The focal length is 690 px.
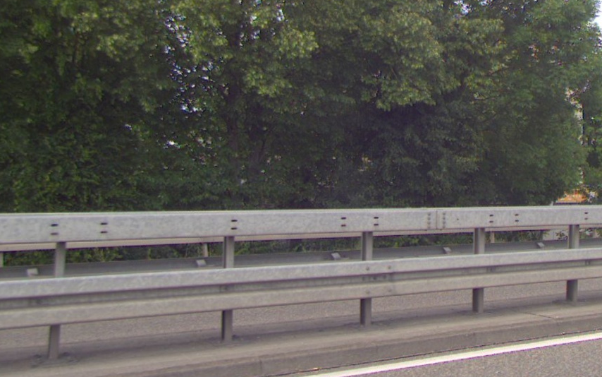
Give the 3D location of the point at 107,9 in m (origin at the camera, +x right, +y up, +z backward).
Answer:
(-4.05, 3.64, -15.14)

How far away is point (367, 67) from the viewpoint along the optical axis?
20.1 m

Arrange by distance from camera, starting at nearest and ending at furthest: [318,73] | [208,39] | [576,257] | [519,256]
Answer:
[519,256]
[576,257]
[208,39]
[318,73]

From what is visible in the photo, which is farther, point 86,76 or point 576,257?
point 86,76

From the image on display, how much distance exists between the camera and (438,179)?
20579 mm

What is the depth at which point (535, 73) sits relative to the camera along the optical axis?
2004 centimetres

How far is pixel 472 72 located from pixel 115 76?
30.9 ft

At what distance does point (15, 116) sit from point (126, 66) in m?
2.90

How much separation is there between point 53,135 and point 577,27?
14097 mm

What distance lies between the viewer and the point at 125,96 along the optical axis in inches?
684

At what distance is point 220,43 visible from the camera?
16.0 m

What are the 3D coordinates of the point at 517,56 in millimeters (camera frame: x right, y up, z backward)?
(6941, 4067, -21512)

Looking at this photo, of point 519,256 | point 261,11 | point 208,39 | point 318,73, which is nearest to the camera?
point 519,256

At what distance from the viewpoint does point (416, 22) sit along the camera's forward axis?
16.5 m

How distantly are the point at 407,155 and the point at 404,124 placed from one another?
0.86 metres

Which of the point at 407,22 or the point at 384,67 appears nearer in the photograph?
the point at 407,22

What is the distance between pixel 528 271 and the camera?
679 centimetres

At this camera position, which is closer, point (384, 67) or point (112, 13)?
point (112, 13)

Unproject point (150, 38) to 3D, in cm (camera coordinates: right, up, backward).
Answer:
(-340, 331, -1632)

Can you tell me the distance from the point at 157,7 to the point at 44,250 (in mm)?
12999

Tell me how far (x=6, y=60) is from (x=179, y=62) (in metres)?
3.89

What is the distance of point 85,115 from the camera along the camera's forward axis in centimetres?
1754

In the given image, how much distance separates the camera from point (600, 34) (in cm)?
2078
